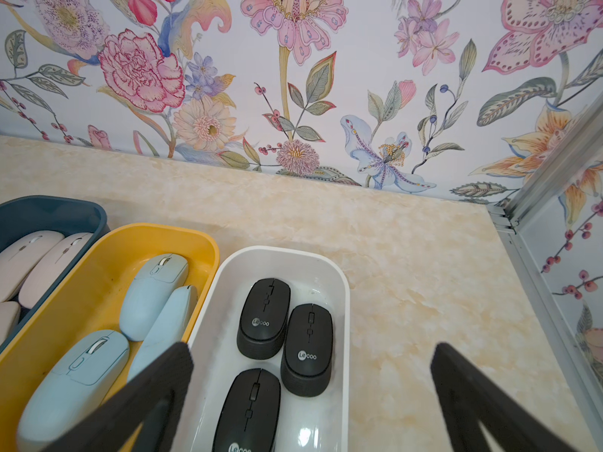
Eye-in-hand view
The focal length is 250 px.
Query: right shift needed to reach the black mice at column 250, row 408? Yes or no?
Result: no
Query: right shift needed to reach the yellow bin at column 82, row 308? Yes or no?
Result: no
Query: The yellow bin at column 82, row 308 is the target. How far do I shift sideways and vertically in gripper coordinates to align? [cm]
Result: left by 28.1cm / down by 14.3cm
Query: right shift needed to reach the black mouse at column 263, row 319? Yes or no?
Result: no
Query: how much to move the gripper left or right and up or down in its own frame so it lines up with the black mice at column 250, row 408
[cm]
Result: left by 6.3cm / down by 18.9cm
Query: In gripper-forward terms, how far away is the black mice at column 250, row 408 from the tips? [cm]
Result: 8.5cm
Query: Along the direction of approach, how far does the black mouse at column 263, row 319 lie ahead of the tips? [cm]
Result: 16.4cm
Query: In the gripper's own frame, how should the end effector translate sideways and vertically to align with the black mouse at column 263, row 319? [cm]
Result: left by 6.1cm / down by 15.6cm
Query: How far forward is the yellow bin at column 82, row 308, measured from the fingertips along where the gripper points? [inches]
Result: 6.5in
